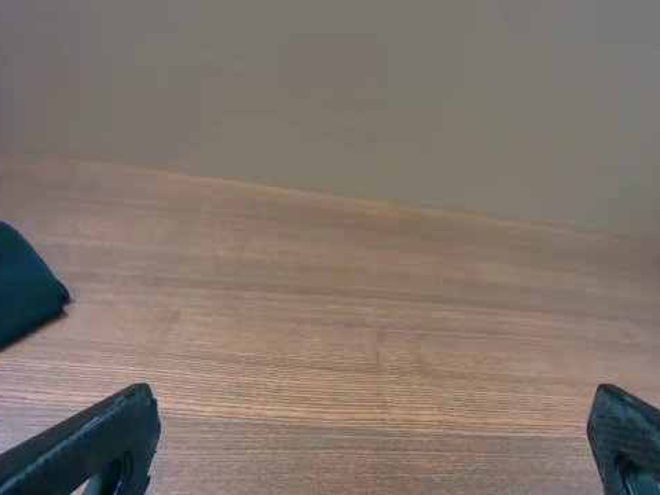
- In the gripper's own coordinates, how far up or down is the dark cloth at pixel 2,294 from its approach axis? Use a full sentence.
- The TCP, moving up or down in gripper coordinates to center on the dark cloth at pixel 2,294, needs to go 3.9 inches down.
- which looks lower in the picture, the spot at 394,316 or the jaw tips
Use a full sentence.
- In the picture, the jaw tips appear lower than the spot at 394,316.
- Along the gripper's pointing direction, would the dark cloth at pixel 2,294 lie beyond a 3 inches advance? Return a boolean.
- true
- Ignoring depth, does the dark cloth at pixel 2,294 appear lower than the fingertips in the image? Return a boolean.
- False.
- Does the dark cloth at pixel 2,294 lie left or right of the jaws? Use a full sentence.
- Relative to the gripper, the dark cloth at pixel 2,294 is on the left.
